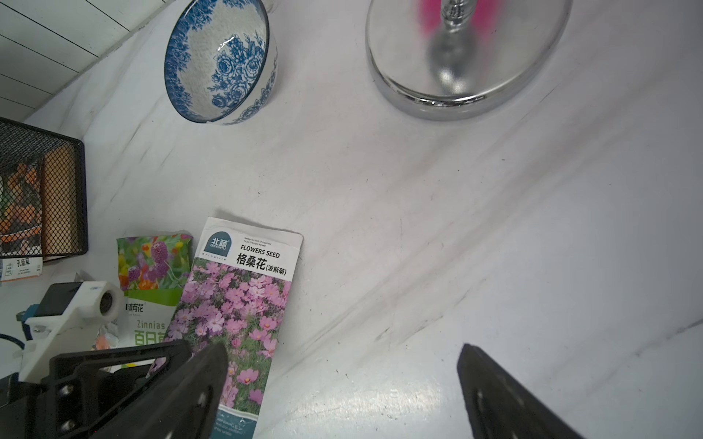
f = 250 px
Q: Do you know how far the fingertips are from the rose packet at (230, 308)? Measure in cm. Answer in a sentence.
A: The fingertips are 17.8 cm from the rose packet at (230, 308).
Q: Is the blue-and-white bowl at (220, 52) on the left or right of the gripper as seen in the photo? Tell me briefly.
A: Looks like left.
Q: vertical distance from gripper axis to the blue-and-white bowl (end-effector frame)? Measure in cm. Answer in a sentence.
A: It's 12.0 cm up.
